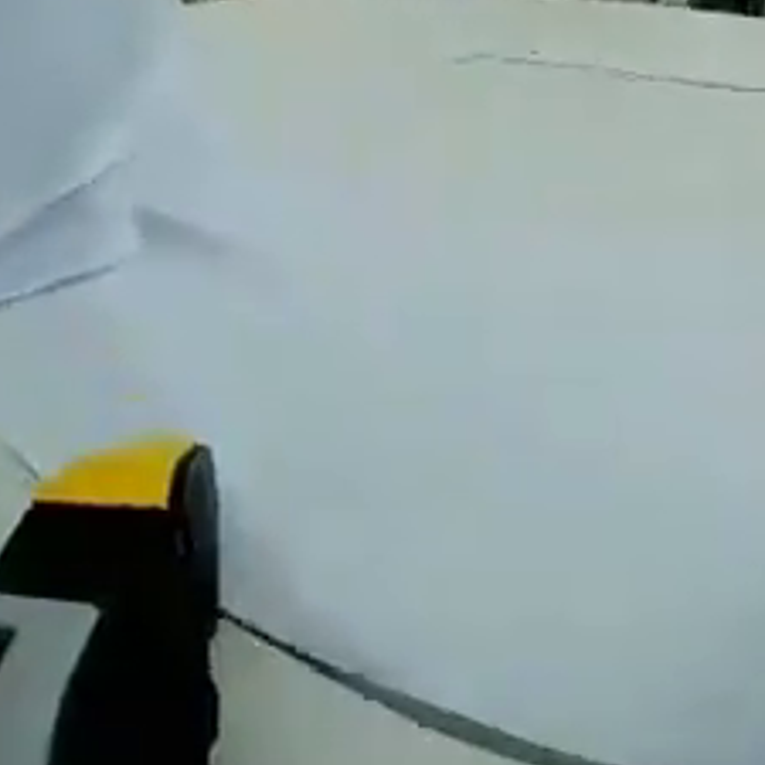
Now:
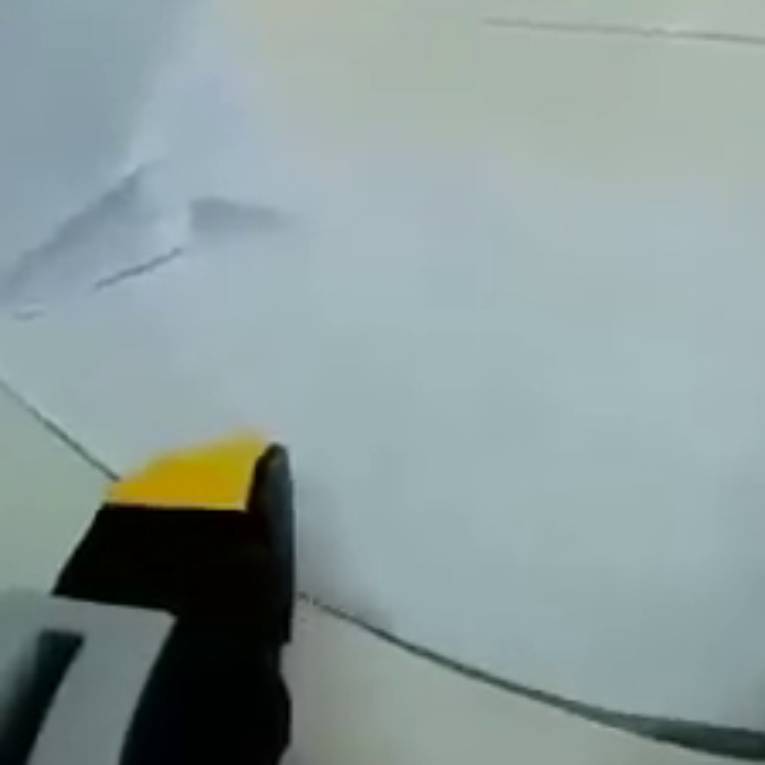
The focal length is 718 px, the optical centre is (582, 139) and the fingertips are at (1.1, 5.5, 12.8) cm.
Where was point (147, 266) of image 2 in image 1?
[95, 273]
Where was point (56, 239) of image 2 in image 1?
[6, 239]
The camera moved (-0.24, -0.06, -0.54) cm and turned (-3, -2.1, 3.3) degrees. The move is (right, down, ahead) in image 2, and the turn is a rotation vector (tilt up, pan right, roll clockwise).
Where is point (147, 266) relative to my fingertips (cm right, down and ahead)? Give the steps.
Same point in image 1: (95, 273)
Lens distortion: too large to triangulate
Estimated depth ≈ 18.6 cm
Right of the camera ≈ -13.1 cm
Down from the camera ≈ 3.8 cm
Offset = (right, down, depth) - fingertips = (-13.1, 3.8, 18.6) - (1.1, 5.5, 12.8) = (-14.2, -1.7, 5.8) cm
If I closed now, would that point be between the fingertips? no
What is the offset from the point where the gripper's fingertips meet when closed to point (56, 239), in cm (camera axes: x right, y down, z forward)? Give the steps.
Same point in image 1: (6, 239)
Lens distortion: too large to triangulate
Estimated depth ≈ 18.8 cm
Right of the camera ≈ -17.3 cm
Down from the camera ≈ 3.3 cm
Offset = (right, down, depth) - fingertips = (-17.3, 3.3, 18.8) - (1.1, 5.5, 12.8) = (-18.4, -2.2, 6.0) cm
If I closed now, would that point be between the fingertips? no
